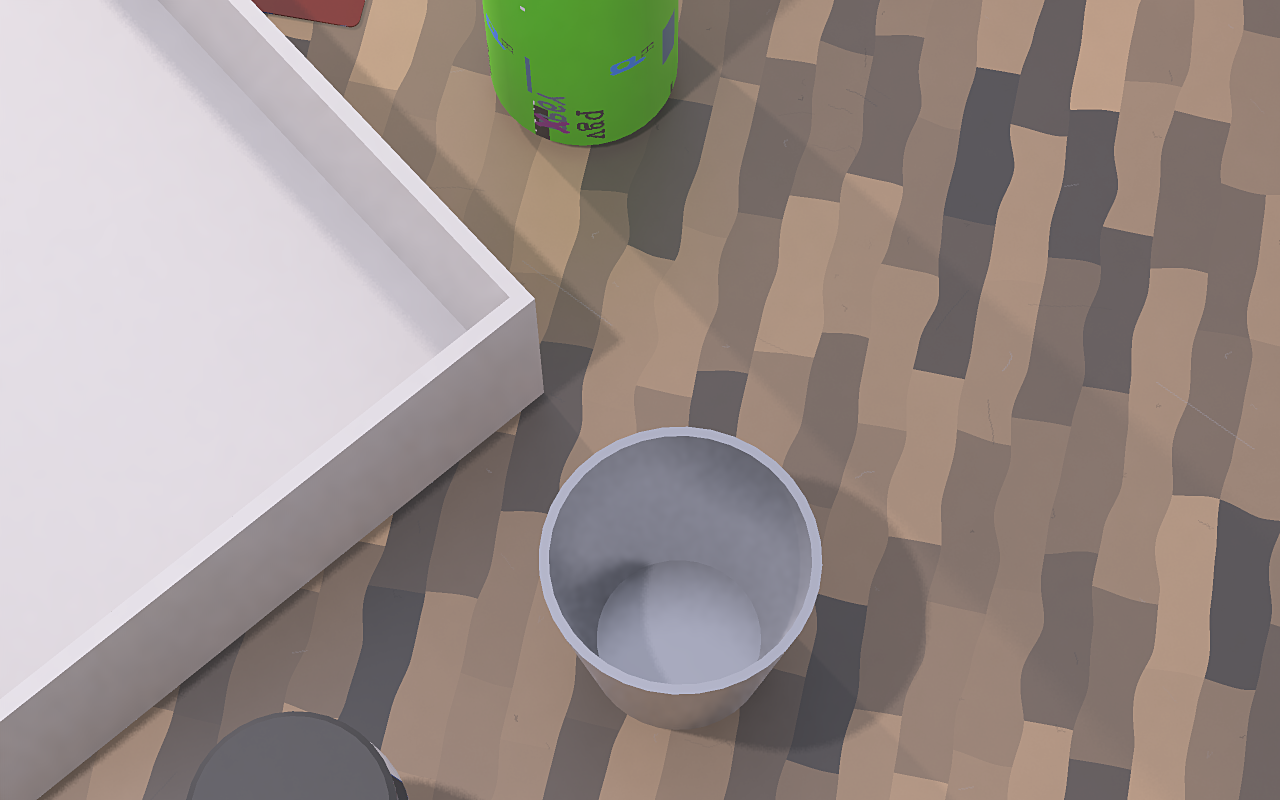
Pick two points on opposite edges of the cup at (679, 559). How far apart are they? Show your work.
Actual size ≈ 8.5 cm
Opposite edges: (591, 674), (763, 453)
Apparent size = sqrt((763 - 591)^2 + (674 - 453)^2) = 280 px
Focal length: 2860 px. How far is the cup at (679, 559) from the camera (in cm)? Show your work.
Depth = focal length * actual size / apparent size = 2860 * 8.5 / 280 = 86.8 cm
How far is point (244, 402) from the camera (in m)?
0.951
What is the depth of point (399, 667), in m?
0.918
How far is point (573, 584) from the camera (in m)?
0.881
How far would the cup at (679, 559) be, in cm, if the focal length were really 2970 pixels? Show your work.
Depth = focal length * actual size / apparent size = 2970 * 8.5 / 280 = 90.2 cm
